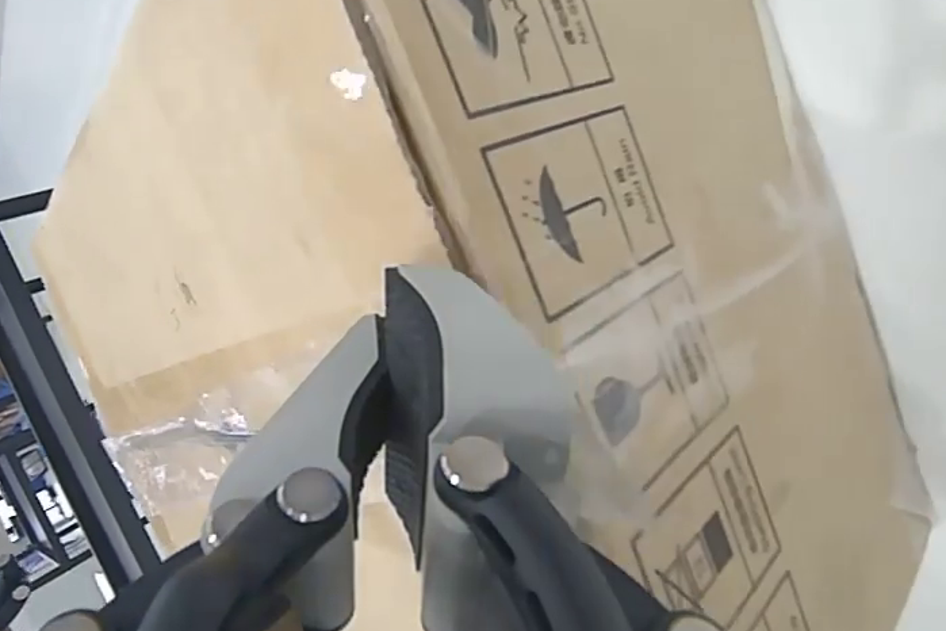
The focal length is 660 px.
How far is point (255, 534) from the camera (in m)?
0.08
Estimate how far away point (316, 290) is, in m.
0.15
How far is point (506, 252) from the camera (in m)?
0.12
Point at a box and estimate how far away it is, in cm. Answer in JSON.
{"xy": [542, 140], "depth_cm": 13.2}
